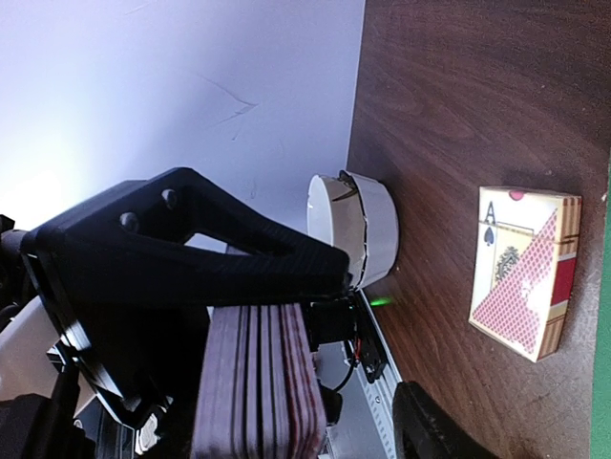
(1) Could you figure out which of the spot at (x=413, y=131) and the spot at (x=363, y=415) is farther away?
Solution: The spot at (x=363, y=415).
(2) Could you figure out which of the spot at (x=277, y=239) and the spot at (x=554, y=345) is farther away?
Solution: The spot at (x=554, y=345).
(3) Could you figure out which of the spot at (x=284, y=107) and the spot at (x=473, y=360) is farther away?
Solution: The spot at (x=284, y=107).
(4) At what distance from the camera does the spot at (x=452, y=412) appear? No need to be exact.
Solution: 24 cm.
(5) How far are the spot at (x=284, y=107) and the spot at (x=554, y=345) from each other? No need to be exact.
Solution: 45 cm.
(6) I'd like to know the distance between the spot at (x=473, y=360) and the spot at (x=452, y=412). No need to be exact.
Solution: 7 cm.
